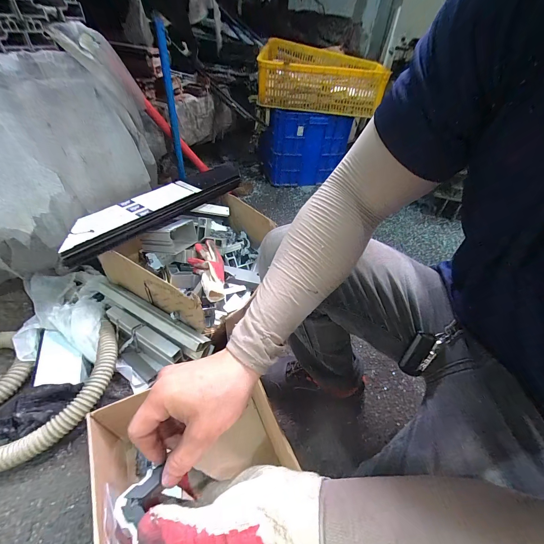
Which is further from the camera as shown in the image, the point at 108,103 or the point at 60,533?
the point at 108,103

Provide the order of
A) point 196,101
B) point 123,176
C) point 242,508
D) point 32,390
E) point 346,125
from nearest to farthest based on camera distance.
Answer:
point 242,508 < point 32,390 < point 123,176 < point 196,101 < point 346,125

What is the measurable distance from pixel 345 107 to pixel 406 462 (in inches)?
58.11

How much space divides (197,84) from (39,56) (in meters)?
0.71

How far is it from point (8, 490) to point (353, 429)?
29.21 inches

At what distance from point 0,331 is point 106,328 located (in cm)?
29.8

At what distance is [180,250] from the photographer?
0.86 m

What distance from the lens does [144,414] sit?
243 millimetres

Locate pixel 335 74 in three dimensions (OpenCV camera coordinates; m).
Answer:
(0.302, -0.943, 1.280)

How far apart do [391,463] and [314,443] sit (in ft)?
1.19

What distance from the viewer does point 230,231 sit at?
38.93 inches

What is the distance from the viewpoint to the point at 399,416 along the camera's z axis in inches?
27.15

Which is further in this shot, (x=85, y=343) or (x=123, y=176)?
(x=123, y=176)

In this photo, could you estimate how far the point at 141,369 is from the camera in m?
0.69

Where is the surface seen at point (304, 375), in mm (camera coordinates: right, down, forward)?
(78, 252, 651)

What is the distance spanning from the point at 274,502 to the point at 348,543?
0.07 metres

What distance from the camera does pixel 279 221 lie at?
52.87 inches

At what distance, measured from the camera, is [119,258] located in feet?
2.29

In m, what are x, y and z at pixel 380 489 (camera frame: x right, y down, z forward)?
(0.106, 0.213, 0.262)

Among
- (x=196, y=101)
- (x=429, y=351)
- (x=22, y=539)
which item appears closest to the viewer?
(x=429, y=351)

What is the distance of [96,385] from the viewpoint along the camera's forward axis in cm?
63.1

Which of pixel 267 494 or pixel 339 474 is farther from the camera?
pixel 339 474

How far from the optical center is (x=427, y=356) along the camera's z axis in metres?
0.40
